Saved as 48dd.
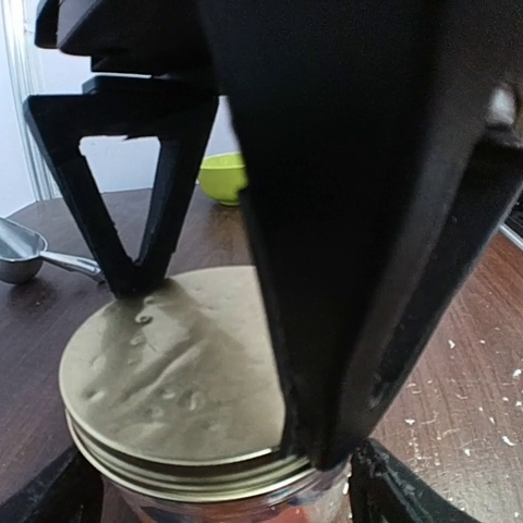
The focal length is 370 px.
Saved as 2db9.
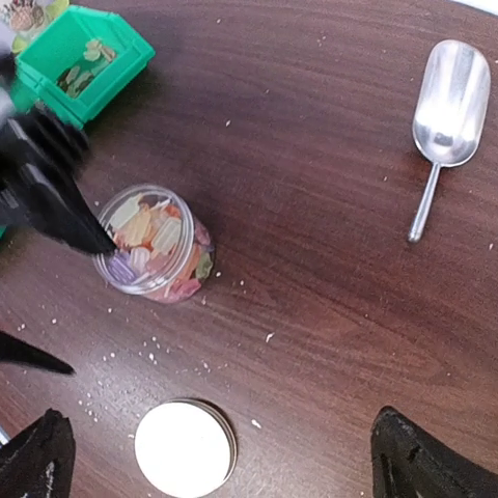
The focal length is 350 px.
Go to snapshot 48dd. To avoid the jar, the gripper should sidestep right.
